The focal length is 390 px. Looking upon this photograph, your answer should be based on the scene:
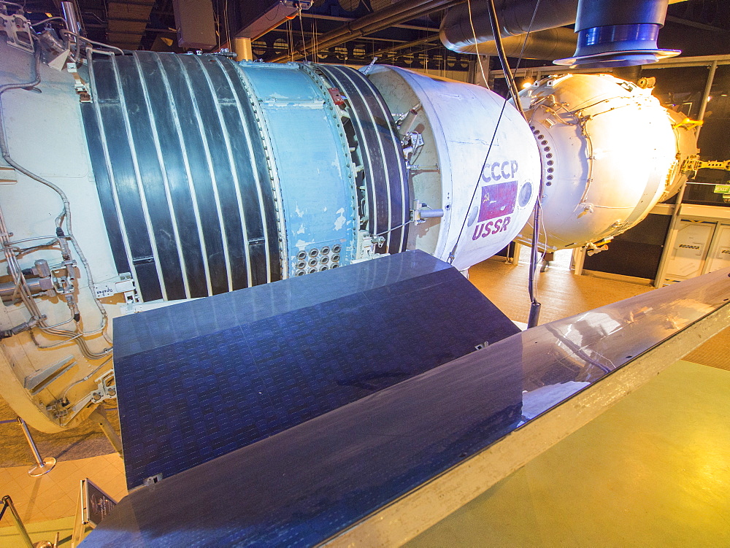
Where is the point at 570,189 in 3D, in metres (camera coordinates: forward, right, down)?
(3.99, 2.08, -0.86)

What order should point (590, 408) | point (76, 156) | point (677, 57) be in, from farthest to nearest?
point (677, 57)
point (76, 156)
point (590, 408)

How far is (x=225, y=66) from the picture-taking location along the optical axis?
2273 millimetres

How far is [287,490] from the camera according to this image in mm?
711

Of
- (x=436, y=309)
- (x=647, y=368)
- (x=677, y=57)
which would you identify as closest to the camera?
(x=647, y=368)

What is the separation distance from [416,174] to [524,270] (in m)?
6.50

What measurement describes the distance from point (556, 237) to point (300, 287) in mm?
3891

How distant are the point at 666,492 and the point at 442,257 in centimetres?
175

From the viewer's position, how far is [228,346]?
3.81ft

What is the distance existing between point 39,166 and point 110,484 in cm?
299

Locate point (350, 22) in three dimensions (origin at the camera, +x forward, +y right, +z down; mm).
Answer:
(6230, -237, -3970)

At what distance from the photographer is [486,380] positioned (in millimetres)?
1036

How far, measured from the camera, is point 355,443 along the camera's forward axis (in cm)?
82

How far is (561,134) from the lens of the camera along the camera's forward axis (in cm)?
399

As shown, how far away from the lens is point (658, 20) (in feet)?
7.95

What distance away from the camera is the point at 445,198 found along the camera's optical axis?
2.44 meters

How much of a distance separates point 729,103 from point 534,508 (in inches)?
330

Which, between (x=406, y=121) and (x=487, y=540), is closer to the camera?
(x=487, y=540)

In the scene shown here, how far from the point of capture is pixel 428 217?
243 cm

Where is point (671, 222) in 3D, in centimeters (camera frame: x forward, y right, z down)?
(724, 562, -95)

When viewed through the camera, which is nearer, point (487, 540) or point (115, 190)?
point (487, 540)

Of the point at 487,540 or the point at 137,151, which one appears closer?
the point at 487,540

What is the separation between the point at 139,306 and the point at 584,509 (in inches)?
76.1
